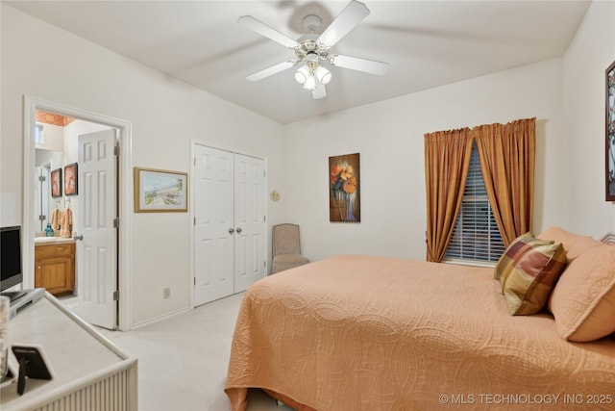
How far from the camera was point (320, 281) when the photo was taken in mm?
1817

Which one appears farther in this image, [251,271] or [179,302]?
[251,271]

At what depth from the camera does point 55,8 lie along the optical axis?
6.88 ft

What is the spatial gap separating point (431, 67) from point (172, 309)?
392cm

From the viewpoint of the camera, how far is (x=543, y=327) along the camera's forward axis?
3.71ft

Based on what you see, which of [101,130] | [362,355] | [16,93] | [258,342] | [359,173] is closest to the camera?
[362,355]

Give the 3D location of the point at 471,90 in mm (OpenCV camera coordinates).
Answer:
(1918, -1339, 3264)

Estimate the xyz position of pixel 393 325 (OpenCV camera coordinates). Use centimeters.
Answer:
(41, 57, 132)

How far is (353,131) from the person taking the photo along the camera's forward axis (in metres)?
4.14

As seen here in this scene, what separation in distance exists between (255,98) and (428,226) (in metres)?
2.81

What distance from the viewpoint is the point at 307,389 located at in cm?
155

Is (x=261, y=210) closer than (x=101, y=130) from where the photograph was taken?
No

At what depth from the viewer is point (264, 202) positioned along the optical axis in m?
4.51

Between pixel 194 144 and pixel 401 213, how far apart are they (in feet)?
9.17

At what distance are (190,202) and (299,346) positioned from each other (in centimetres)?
242

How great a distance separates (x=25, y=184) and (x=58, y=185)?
2.75 metres

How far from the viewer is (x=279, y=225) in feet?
15.2

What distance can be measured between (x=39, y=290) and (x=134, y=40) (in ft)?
7.19

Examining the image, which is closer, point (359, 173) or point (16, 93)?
point (16, 93)

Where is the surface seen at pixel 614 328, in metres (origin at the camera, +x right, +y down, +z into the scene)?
(1.08, 0.43, 0.98)

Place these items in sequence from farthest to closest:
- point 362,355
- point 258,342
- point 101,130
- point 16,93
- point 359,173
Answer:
point 359,173, point 101,130, point 16,93, point 258,342, point 362,355

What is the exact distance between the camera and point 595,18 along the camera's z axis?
6.49ft

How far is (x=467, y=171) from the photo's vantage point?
3.22 meters
